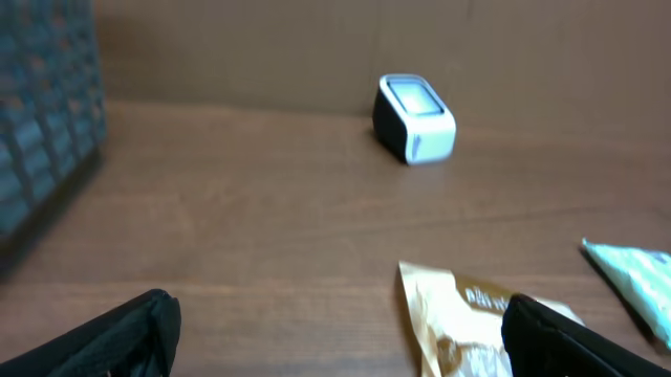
**Compared with panning left, does panning the camera right carry less or more chance of the green packet at pixel (636, 267) blocking the middle of the view?**
More

**Which side of centre would the snack bag at pixel (457, 304) appear on in a copy of this photo wrongly mirrored left-to-right once, left or right?**
Left

